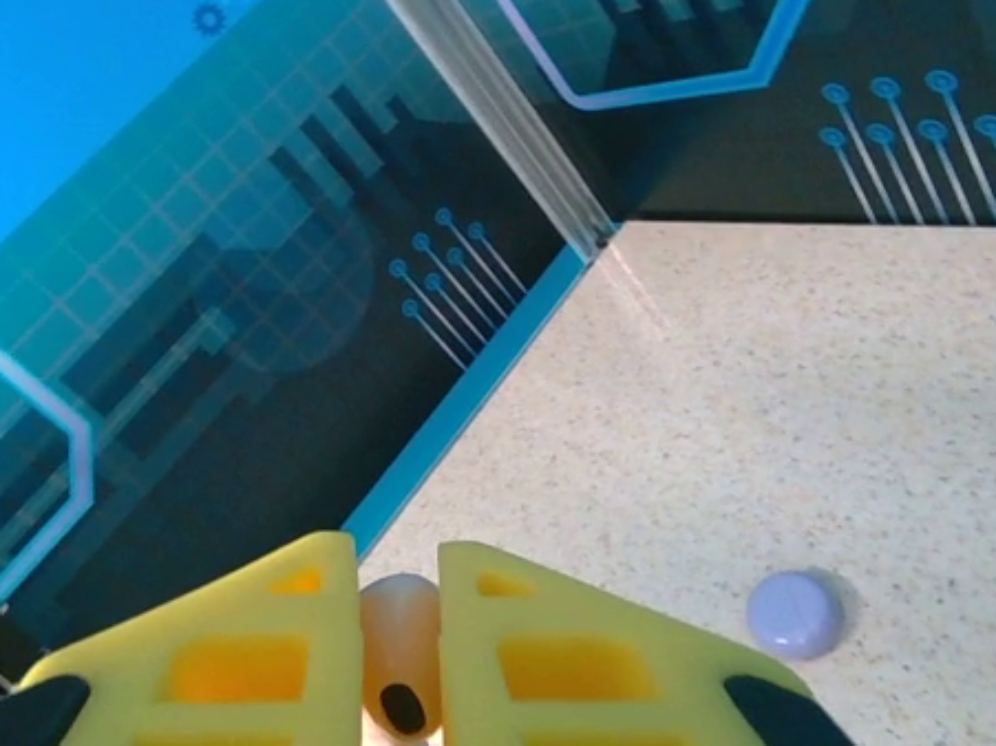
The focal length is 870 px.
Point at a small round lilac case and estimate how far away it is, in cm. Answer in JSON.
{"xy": [796, 614], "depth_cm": 47.3}
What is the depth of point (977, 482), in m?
0.484
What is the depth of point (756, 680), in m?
0.062
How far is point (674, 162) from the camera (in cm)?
80.3
